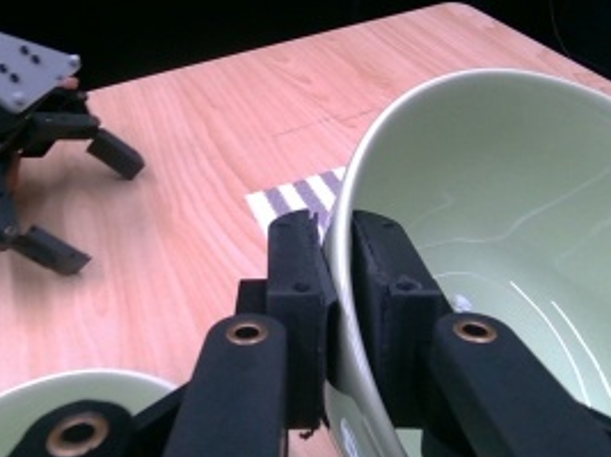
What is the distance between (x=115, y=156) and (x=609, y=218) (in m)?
0.321

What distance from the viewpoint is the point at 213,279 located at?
31.1cm

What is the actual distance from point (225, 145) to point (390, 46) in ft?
0.755

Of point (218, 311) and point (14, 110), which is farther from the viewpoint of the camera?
point (218, 311)

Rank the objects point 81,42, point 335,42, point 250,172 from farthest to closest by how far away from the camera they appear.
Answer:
1. point 81,42
2. point 335,42
3. point 250,172

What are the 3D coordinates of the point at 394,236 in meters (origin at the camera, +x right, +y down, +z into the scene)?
(0.015, 0.001, 0.085)

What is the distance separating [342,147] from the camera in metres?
0.404

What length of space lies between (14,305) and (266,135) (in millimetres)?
225

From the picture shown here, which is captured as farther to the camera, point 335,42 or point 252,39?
point 252,39

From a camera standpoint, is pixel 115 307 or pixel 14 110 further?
pixel 115 307

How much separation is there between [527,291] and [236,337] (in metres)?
0.114

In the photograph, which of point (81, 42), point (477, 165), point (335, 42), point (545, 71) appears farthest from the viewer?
point (81, 42)

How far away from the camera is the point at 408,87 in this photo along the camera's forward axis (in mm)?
470

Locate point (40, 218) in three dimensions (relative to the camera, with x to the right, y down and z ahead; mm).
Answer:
(-192, -8, 353)

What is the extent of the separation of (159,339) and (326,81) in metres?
0.302

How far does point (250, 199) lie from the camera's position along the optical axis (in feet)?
1.186

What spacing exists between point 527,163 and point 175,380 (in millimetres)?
207

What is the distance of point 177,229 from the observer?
34.2cm

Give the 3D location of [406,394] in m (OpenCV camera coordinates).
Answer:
(0.015, 0.024, 0.073)

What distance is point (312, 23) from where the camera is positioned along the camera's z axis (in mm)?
1512

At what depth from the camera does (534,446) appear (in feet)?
0.157

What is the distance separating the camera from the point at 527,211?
5.77 inches

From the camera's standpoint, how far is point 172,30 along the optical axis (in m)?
1.298
